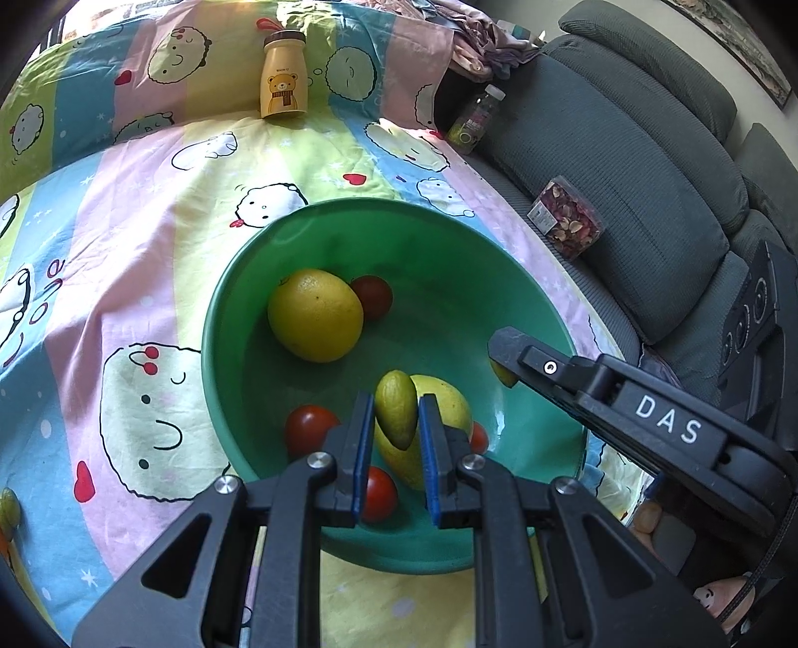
How is the yellow bottle positioned relative to the camera? Give its x, y, z in cm, where the axes are x right, y down, z forward.

(-15.1, -31.9, 27.9)

The camera defines the axes x right, y down, z forward. What's the position of the lemon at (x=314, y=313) relative to it in cm?

(-4.5, -0.7, 15.5)

